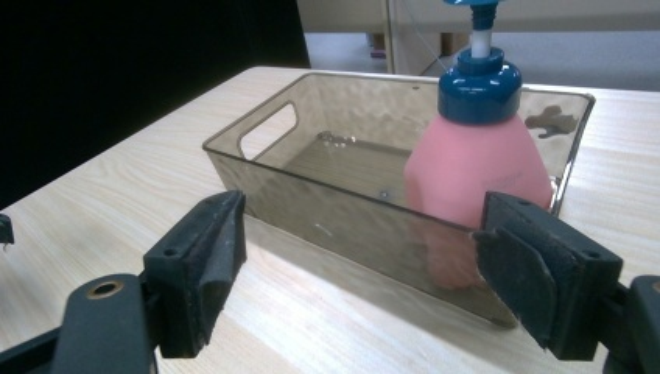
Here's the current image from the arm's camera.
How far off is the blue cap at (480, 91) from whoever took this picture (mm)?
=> 152 millimeters.
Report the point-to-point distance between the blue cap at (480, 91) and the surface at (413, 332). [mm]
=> 145 millimeters.
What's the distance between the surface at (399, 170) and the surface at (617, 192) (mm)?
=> 172 millimeters.
